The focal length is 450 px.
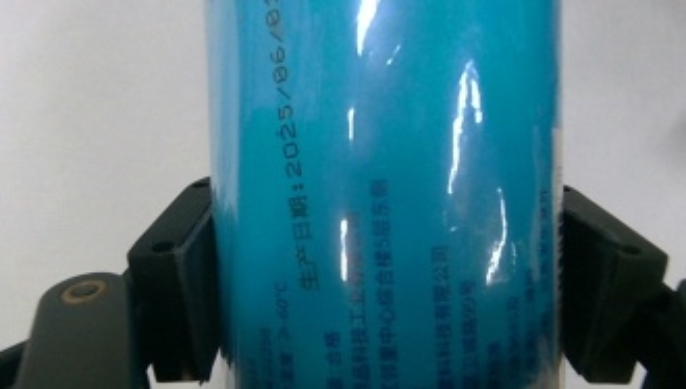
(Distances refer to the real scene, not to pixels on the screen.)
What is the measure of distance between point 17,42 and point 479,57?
6.84 inches

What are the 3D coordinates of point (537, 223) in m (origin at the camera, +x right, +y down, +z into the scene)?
(0.030, 0.004, 0.069)

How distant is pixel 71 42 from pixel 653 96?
223 mm

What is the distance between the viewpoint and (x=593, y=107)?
0.18 meters

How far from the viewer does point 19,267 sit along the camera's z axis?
15.9cm

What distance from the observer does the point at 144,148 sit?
0.540ft

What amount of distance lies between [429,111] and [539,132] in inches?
0.74

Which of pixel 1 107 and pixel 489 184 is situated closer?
pixel 489 184

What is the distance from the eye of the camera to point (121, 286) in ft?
0.24

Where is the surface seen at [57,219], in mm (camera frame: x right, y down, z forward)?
(-102, 9, 161)

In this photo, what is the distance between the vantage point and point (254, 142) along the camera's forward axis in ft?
0.22

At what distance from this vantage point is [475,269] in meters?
0.06

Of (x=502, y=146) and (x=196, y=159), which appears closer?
(x=502, y=146)

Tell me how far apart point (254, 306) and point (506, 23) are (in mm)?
56

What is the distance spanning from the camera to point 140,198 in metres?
0.16

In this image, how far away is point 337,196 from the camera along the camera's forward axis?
0.06 m

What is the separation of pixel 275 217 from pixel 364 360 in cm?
2.4

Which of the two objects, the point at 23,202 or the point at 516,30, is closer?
the point at 516,30

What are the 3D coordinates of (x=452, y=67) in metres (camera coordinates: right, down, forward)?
(0.015, -0.017, 0.062)

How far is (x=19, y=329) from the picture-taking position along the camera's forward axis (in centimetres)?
15.8

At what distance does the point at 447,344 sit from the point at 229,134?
4.6cm
